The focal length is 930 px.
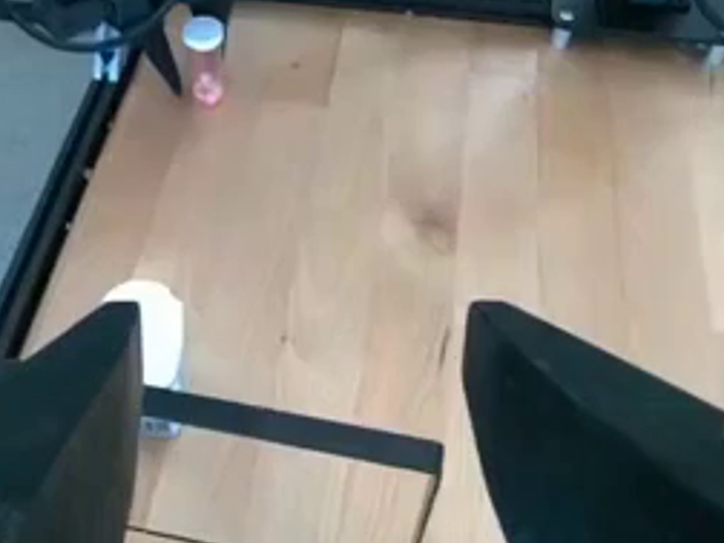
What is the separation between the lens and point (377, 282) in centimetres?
55.5

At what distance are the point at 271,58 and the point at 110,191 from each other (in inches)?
6.42

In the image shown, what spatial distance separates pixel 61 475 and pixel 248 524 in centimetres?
41.0

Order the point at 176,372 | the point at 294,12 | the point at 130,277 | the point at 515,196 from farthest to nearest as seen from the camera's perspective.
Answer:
the point at 294,12, the point at 515,196, the point at 130,277, the point at 176,372

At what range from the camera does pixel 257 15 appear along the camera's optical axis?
0.691 meters

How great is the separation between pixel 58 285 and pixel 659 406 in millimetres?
500

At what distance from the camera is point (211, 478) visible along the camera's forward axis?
0.478 meters

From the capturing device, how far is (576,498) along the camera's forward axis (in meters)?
0.086

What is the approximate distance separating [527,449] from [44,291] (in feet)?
1.611

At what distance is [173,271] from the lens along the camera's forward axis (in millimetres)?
550

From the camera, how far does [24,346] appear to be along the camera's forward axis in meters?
0.519

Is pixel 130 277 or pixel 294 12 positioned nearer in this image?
pixel 130 277

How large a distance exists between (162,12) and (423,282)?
222 millimetres

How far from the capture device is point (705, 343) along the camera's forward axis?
0.547 m

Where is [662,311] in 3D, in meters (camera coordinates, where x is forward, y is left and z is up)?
(0.557, -0.165, -0.021)

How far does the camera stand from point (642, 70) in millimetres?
676

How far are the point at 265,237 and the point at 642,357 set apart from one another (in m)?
0.222

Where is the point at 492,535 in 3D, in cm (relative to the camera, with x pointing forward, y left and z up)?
(47.5, -6.0, -12.7)

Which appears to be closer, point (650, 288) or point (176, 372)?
point (176, 372)

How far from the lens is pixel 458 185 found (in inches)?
23.78

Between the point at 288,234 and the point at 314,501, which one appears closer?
the point at 314,501

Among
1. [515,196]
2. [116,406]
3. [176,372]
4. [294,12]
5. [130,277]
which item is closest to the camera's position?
[116,406]

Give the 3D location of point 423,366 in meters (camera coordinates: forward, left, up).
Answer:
(0.526, -0.031, -0.051)
